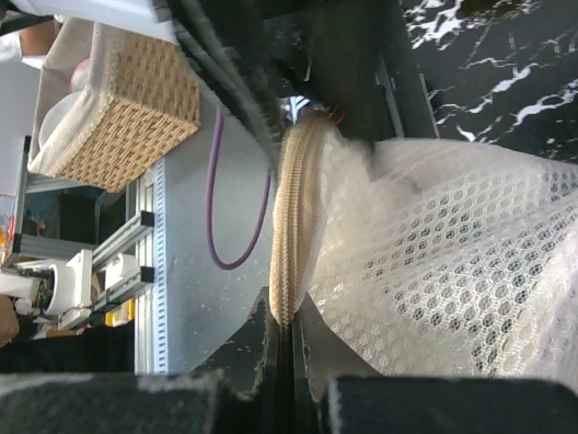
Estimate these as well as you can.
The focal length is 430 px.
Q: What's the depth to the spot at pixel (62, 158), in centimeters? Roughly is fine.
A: Its depth is about 74 cm.
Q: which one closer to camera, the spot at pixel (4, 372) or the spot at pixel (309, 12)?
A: Should be the spot at pixel (309, 12).
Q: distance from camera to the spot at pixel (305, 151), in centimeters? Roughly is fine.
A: Close to 13 cm.
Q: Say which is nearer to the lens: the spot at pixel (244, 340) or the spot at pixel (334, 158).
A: The spot at pixel (244, 340) is closest.
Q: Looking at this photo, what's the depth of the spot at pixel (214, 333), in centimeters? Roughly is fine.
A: Depth: 59 cm.
